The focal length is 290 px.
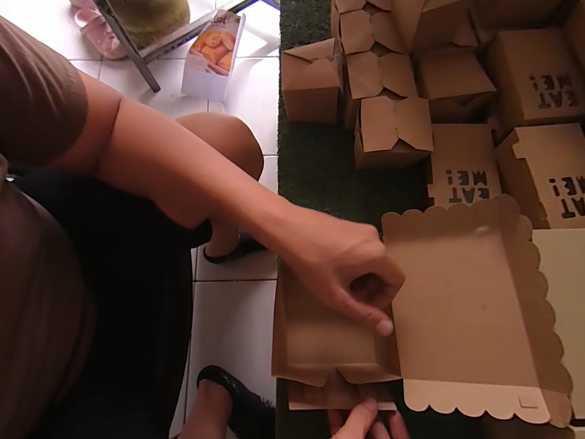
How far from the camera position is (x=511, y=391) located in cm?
27.9

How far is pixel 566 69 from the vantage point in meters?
0.386

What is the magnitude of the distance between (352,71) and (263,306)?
2.076ft

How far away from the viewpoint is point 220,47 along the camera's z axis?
3.333 ft

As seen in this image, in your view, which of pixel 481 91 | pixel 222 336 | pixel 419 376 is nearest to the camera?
pixel 419 376

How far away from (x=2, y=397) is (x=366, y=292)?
13.41 inches

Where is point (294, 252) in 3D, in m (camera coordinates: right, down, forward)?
(0.002, 0.031, 0.273)

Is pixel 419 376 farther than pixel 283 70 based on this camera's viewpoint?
No

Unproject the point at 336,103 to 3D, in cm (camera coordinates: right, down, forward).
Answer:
(6.5, -17.2, 43.0)

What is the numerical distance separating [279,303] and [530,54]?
0.485 m

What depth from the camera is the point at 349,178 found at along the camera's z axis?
47.2 centimetres

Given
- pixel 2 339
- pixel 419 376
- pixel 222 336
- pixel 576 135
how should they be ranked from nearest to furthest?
pixel 2 339 → pixel 419 376 → pixel 576 135 → pixel 222 336

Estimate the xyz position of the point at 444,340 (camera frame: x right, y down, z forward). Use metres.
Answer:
(0.165, 0.131, 0.313)

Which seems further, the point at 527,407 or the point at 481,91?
the point at 481,91

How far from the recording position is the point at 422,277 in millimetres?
334

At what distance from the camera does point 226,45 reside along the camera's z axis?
1.015 metres

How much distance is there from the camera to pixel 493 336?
0.295 metres

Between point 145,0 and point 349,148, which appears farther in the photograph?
point 145,0

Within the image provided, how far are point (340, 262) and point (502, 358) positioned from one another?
194 millimetres

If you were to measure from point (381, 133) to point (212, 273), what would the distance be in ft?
2.077

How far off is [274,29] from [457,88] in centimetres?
92.7

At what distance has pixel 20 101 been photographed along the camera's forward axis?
0.754ft

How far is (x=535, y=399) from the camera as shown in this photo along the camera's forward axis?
26.9 cm
